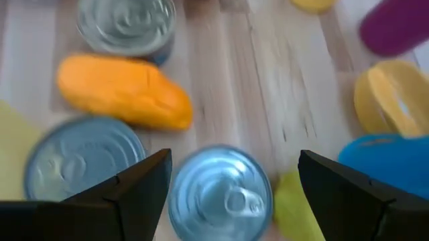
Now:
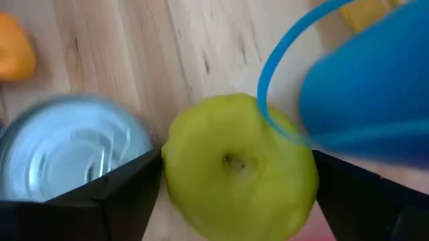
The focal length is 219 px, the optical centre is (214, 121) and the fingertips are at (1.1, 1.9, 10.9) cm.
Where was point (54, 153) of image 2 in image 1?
[206, 181]
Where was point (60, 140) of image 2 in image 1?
[210, 174]
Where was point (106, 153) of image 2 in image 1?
[240, 185]
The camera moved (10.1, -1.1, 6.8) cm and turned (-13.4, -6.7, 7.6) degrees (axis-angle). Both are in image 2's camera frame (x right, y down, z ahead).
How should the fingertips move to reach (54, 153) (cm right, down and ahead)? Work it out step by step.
Same point in image 1: (206, 181)
Lens distortion: small
With the camera's turn undone = (206, 181) rotated by (13.4, 6.7, -7.6) degrees = (236, 127)
Shift in x = 236 − 54 = 182 px
Pixels from centre = 236 − 214 = 22 px
Depth = (focal length × move right − pixels from centre × move ahead) ÷ shift = (219 × 10.1 − 22 × 6.8) ÷ 182 = (2211.9 − 149.6) ÷ 182 = 2062.3 ÷ 182 = 11.3 cm
Right of the camera = (x − centre x) × depth ÷ focal length = (54 − 214) × 11.3 ÷ 219 = -8.3 cm
Down from the camera = (y − centre y) × depth ÷ focal length = (153 − 121) × 11.3 ÷ 219 = 1.7 cm
Offset = (right, down, depth) − fingertips = (-8.3, 1.7, 11.3) − (1.1, 1.9, 10.9) = (-9.4, -0.2, 0.4) cm
Would closing now pinch that exact spot? no
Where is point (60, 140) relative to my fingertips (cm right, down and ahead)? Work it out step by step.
Same point in image 1: (210, 174)
Lens distortion: small
With the camera's turn undone = (210, 174) rotated by (13.4, 6.7, -7.6) degrees = (239, 120)
Shift in x = 239 − 60 = 179 px
Pixels from centre = 239 − 214 = 25 px
Depth = (focal length × move right − pixels from centre × move ahead) ÷ shift = (219 × 10.1 − 25 × 6.8) ÷ 179 = (2211.9 − 170) ÷ 179 = 2041.9 ÷ 179 = 11.4 cm
Right of the camera = (x − centre x) × depth ÷ focal length = (60 − 214) × 11.4 ÷ 219 = -8.0 cm
Down from the camera = (y − centre y) × depth ÷ focal length = (140 − 121) × 11.4 ÷ 219 = 1.0 cm
Offset = (right, down, depth) − fingertips = (-8.0, 1.0, 11.4) − (1.1, 1.9, 10.9) = (-9.1, -0.9, 0.5) cm
Would closing now pinch that exact spot? no
